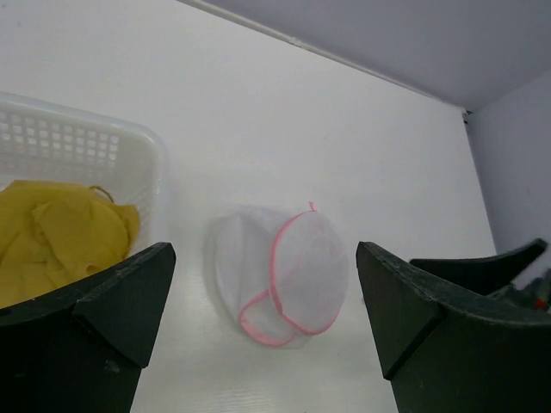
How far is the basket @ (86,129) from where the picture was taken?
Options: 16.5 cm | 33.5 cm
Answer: 33.5 cm
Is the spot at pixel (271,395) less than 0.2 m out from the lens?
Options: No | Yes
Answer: No
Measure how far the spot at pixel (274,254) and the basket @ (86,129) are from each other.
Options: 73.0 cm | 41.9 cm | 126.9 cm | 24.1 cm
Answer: 24.1 cm
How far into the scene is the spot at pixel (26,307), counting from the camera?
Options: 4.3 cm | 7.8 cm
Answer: 7.8 cm
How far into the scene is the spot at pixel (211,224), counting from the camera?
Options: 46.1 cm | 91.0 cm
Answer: 46.1 cm
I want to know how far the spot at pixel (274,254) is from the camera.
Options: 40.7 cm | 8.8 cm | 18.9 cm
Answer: 40.7 cm
